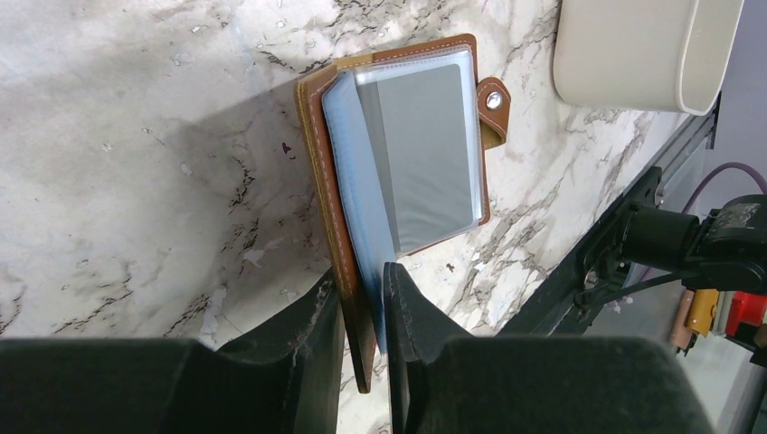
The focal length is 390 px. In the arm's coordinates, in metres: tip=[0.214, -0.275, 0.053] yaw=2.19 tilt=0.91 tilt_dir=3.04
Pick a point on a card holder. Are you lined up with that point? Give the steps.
Card holder: pixel (491, 94)
Spot straight below the gripper: (312, 246)
Error right in the picture ≈ 0.102 m
Error up in the picture ≈ 0.071 m
Picture right, in the arm's axes = (cos(yaw), sin(yaw)) = (cos(2.19), sin(2.19)) = (-0.580, 0.814)
Picture up, in the arm's axes = (-sin(yaw), cos(yaw)) = (-0.814, -0.580)
Move = error right × picture right + error up × picture up = 0.102 × (-0.580, 0.814) + 0.071 × (-0.814, -0.580) = (-0.117, 0.042) m
Goal = tip + move = (0.214, -0.275) + (-0.117, 0.042) = (0.097, -0.233) m
Length of the move = √((-0.117)² + 0.042²) = 0.124 m
Lined up (within 0.02 m)? 0.124 ≥ 0.02, so no
